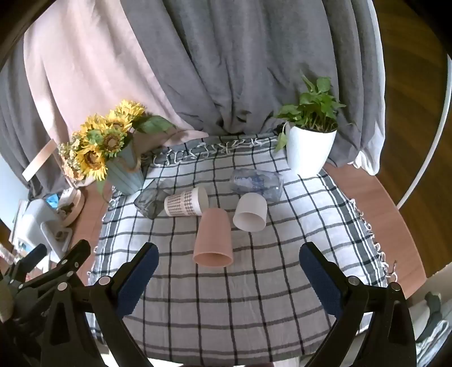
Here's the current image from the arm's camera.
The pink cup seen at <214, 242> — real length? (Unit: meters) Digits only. 0.12
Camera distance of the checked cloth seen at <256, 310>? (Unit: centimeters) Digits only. 26
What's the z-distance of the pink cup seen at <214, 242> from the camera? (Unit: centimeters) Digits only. 29
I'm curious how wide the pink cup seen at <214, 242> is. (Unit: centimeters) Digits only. 6
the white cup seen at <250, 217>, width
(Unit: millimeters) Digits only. 63
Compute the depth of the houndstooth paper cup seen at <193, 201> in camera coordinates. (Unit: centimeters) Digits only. 37
